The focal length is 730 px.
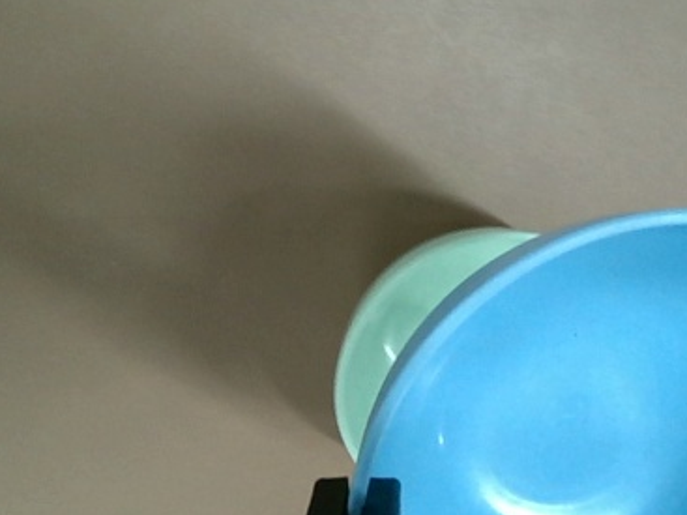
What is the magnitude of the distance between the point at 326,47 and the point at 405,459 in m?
0.190

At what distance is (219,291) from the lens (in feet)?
1.100

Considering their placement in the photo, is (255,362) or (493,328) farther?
(255,362)

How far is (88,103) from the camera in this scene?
0.993 ft

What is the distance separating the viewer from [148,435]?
0.354 metres

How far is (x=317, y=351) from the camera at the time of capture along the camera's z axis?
351 mm

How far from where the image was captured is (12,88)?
0.976 feet

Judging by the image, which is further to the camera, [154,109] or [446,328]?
[154,109]

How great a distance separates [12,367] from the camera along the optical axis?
1.101 ft

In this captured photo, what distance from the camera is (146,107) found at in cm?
30.6

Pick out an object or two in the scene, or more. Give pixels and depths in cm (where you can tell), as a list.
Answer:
- green bowl [416,323]
- blue bowl [678,452]: 18.2 cm

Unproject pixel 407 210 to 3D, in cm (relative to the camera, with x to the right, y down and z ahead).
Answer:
(3.0, -2.2, 33.4)

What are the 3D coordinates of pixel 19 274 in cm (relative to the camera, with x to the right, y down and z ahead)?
(-13.8, 0.7, 32.2)

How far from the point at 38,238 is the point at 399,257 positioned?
0.155 metres

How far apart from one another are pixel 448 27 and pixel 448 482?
202 mm

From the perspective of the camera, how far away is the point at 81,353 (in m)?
0.337

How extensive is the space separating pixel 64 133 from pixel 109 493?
6.87 inches

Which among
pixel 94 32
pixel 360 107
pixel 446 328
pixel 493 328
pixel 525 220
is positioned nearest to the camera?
pixel 446 328
